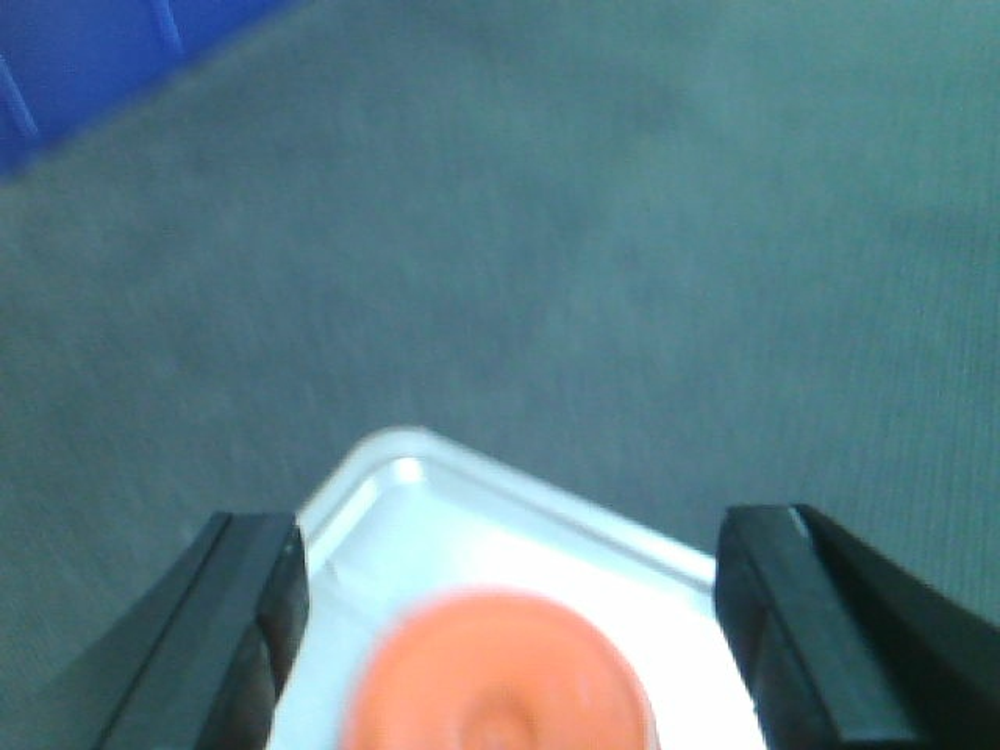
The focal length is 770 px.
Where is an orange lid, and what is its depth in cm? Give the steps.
Position in the image: (503, 675)
Endpoints: (367, 671), (632, 671)
Span in the image = 632 - 367 = 265 px
Actual span ≈ 4.0 cm
Distance = focal length * actual span / span in the image = 770 * 4.0 / 265 = 11.6 cm
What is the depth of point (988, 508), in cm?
22.5
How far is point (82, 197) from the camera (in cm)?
36.3
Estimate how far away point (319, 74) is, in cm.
45.3
